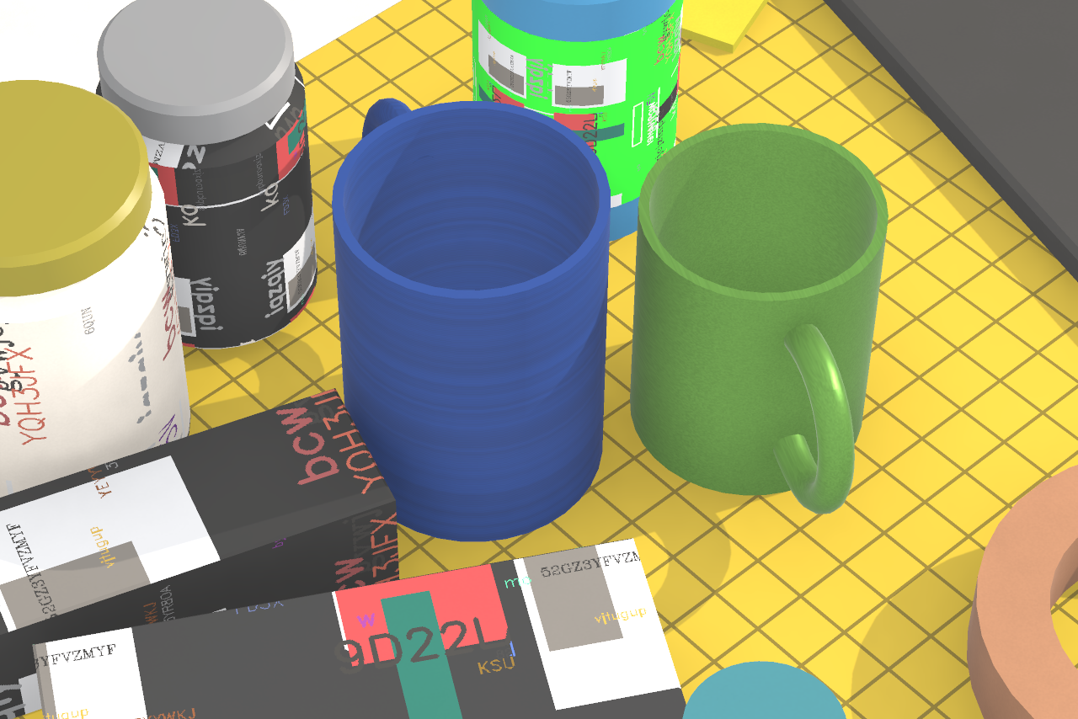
The depth of point (69, 237) is 80 cm.
Along the camera's viewing axis, point (293, 355) is 92 cm out.
The segment joining the mug at (474, 364) and point (981, 635) has a length of 15 cm.
